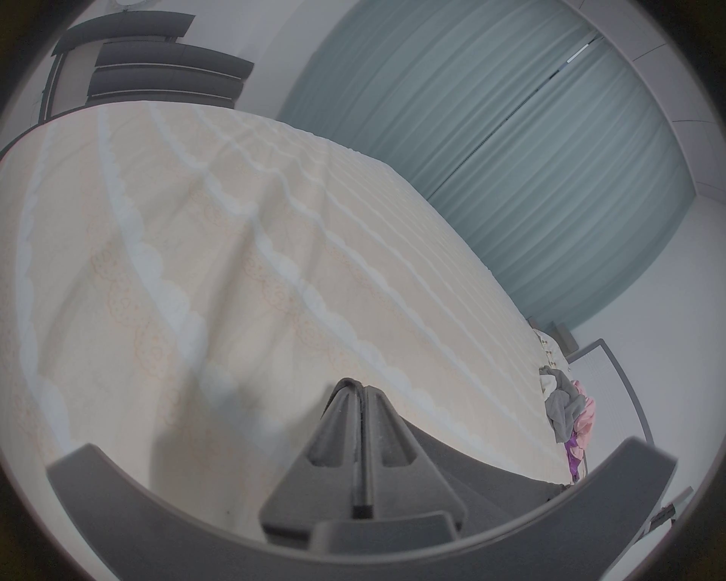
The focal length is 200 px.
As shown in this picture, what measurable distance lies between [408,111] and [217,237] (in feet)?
5.575

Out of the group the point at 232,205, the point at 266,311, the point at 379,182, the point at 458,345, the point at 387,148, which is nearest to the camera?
the point at 266,311

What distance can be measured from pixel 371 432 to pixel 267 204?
0.178 metres

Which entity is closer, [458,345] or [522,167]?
[458,345]

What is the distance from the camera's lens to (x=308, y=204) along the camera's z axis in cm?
20.3

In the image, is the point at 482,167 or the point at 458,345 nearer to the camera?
the point at 458,345

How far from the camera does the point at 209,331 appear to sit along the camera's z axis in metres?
0.075

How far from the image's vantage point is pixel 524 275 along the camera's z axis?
1.254 metres

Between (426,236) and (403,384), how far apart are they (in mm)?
391

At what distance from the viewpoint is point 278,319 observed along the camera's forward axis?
0.349 feet

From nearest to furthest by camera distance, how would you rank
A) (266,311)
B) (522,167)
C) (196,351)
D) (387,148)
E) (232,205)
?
(196,351), (266,311), (232,205), (522,167), (387,148)

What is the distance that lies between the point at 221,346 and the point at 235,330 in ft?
0.037

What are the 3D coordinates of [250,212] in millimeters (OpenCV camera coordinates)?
(-86, -61, 133)

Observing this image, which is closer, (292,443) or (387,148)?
(292,443)

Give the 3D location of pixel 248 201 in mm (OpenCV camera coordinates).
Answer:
(-94, -74, 141)

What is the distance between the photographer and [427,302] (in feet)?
0.787

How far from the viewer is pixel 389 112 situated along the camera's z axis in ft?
3.833

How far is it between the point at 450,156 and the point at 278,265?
5.061ft

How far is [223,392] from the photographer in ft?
0.223

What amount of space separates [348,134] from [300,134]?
131.3cm

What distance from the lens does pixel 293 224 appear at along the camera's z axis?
165 mm

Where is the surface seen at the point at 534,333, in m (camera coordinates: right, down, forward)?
(1.153, 0.287, 1.034)

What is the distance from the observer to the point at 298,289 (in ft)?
0.418
